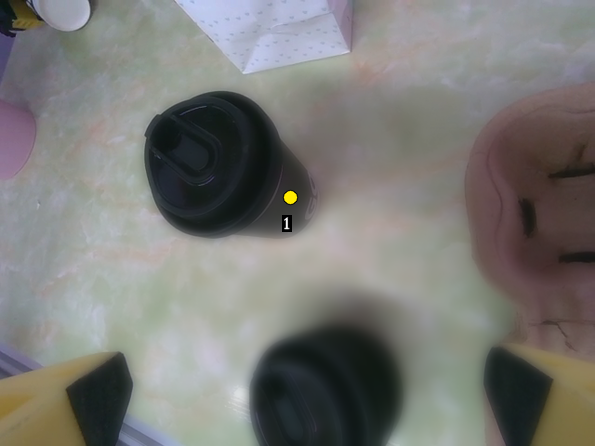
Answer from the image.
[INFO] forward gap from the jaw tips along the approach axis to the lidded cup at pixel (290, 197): 14.9 centimeters
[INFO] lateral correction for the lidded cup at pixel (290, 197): Left: 0.8 centimeters
